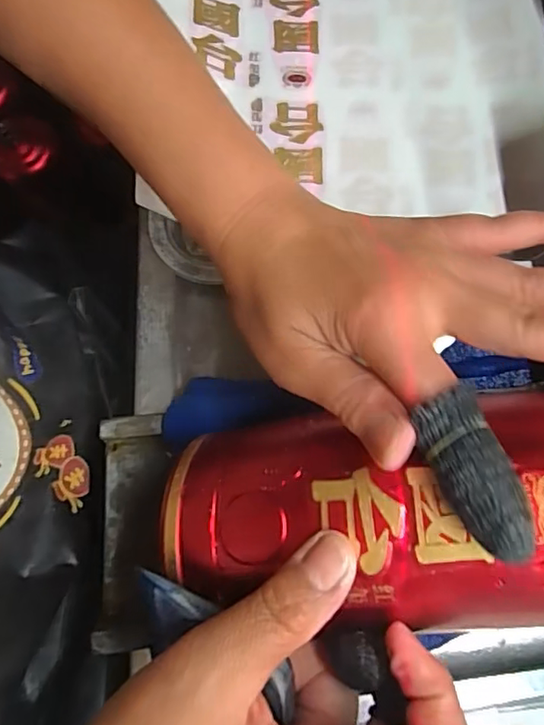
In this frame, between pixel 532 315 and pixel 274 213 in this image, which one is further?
pixel 274 213

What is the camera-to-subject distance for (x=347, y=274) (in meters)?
0.199

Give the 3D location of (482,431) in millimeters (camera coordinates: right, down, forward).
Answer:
(69, 21, 171)

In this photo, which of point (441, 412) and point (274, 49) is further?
point (274, 49)

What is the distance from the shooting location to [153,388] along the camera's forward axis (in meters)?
0.320

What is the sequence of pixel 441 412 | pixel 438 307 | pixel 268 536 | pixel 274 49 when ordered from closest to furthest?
pixel 441 412
pixel 438 307
pixel 268 536
pixel 274 49

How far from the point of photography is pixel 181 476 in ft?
0.749

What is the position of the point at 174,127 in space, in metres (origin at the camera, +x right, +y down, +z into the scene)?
(-0.040, -0.103, 0.228)

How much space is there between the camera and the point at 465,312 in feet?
0.619

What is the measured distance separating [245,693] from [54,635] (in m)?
0.193

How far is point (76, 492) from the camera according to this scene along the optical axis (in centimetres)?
31.0

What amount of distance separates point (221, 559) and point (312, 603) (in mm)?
46

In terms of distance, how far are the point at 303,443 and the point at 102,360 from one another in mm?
196

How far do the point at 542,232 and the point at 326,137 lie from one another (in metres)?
0.181

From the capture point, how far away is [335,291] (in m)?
0.196

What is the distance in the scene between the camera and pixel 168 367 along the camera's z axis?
322mm

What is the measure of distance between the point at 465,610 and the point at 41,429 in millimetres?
230

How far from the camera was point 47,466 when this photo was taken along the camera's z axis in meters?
0.304

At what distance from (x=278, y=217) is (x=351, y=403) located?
0.267 feet

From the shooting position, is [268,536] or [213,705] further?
[268,536]

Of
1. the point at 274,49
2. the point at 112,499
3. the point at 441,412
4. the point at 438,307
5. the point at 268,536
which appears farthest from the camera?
the point at 274,49

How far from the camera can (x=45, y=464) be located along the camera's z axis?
30.5cm

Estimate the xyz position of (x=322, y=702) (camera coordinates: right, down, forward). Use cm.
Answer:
(2.1, 11.8, 21.3)
